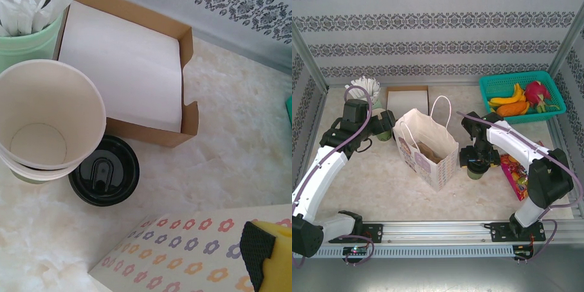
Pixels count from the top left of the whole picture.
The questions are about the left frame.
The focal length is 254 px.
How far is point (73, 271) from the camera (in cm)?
30.1
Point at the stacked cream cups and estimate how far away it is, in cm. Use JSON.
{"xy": [45, 115], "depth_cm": 26.9}
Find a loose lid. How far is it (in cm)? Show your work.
Location: (103, 171)
Edges: (85, 200), (131, 149)
Apparent size = sqrt((131 - 85)**2 + (200 - 149)**2) = 69 px
Physical size ~ 9.0 cm
Distance = focal length * physical size / apparent size = 254 * 9.0 / 69 = 33.1 cm
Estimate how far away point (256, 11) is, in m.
0.50
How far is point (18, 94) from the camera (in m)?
0.22
